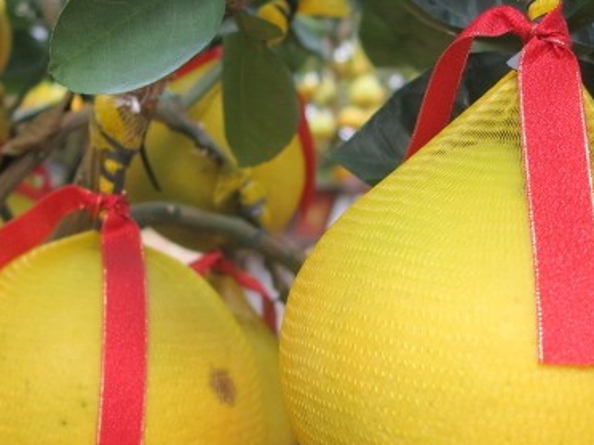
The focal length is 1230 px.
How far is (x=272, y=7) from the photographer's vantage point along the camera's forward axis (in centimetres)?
94

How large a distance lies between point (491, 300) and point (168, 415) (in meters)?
0.21

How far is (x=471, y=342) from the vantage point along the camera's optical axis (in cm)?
45

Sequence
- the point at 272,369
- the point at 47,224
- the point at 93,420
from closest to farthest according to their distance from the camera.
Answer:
the point at 93,420, the point at 47,224, the point at 272,369

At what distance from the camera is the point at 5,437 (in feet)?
1.93

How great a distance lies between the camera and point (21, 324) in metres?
0.61

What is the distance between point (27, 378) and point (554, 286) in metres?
0.27

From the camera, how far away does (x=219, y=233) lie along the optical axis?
85 cm

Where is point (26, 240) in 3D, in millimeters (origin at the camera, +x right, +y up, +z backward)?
(-158, -10, -710)

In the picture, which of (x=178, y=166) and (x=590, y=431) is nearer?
(x=590, y=431)

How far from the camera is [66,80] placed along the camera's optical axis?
479 millimetres

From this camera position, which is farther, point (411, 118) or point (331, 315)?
point (411, 118)

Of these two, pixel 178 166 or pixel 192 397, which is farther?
pixel 178 166

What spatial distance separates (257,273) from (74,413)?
238 centimetres

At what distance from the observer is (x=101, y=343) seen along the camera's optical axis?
1.95 feet

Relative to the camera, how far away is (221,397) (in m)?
0.62

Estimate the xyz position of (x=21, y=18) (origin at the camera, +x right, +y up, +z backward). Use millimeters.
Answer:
(-352, 262, -1554)

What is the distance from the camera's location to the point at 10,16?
1.51m

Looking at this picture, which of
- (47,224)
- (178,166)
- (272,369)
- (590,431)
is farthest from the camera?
(178,166)

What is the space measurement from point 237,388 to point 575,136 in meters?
0.24

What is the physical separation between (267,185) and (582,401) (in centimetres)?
64

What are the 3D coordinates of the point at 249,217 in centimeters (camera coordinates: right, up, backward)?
(-4, 0, -95)

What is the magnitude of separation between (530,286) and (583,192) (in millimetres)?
45
